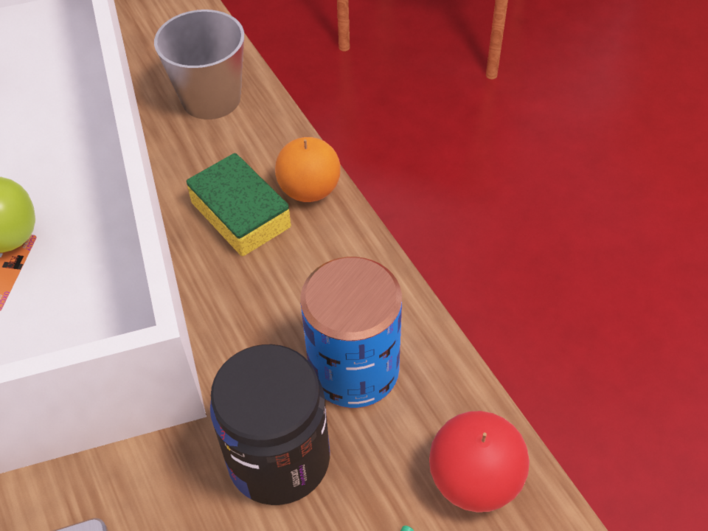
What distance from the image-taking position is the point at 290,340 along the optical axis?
0.747 m

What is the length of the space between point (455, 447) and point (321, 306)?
5.39 inches

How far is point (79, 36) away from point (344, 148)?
42.74 inches

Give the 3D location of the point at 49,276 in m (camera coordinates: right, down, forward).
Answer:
(-0.271, 0.010, 0.789)

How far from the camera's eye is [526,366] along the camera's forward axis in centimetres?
168.1

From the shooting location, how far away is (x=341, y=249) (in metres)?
0.804

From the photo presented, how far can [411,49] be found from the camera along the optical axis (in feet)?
7.345

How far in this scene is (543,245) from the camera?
1.854 metres

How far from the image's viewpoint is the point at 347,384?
67.2 centimetres

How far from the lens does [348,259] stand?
659 mm

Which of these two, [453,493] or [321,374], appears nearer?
[453,493]

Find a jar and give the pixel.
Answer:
(271,423)

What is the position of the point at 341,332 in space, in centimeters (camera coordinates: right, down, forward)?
(-0.9, 4.7, 62.1)

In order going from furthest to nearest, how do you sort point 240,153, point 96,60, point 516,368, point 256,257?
1. point 516,368
2. point 96,60
3. point 240,153
4. point 256,257

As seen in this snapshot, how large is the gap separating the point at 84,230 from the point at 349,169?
1215 mm

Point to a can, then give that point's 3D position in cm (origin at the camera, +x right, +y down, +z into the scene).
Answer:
(352, 330), at (-0.1, 4.5, 62.1)

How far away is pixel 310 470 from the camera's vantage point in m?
0.631

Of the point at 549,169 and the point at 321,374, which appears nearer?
the point at 321,374

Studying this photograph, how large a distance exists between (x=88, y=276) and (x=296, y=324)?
0.640ft
